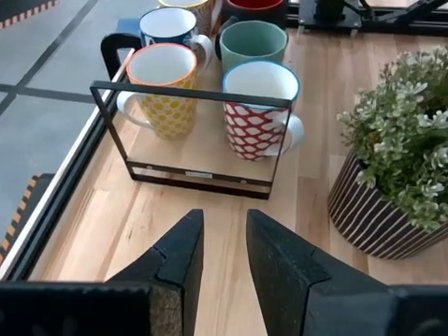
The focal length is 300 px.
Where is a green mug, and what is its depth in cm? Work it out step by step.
Position in the image: (252, 41)
Edges: (220, 49), (287, 37)
Size in the image = sqrt((287 - 220)**2 + (49 - 37)**2) = 68 px
Real size ~ 9.6 cm
Distance from the camera = focal length * real size / size in the image = 300 * 9.6 / 68 = 42.4 cm
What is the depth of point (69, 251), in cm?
39.9
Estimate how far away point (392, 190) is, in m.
0.269
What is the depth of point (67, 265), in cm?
38.7
